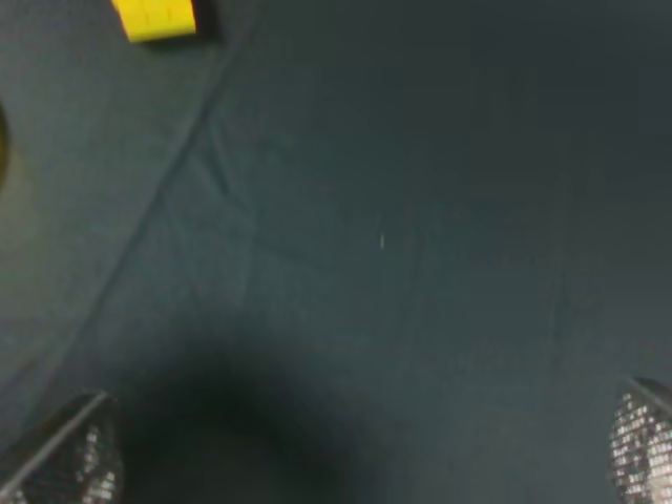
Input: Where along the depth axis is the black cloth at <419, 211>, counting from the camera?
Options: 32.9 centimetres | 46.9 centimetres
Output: 46.9 centimetres
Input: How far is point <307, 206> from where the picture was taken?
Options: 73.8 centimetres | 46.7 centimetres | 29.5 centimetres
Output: 46.7 centimetres
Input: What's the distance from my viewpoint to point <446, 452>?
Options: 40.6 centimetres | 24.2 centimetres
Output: 40.6 centimetres
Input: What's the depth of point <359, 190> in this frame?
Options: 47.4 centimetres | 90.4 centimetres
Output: 47.4 centimetres
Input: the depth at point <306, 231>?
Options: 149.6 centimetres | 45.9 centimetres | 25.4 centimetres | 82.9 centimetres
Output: 45.9 centimetres
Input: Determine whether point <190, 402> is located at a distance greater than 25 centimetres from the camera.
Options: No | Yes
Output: Yes
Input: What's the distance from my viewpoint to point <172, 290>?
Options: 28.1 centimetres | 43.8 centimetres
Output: 43.8 centimetres
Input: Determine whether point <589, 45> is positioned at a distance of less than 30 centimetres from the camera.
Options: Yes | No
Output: No
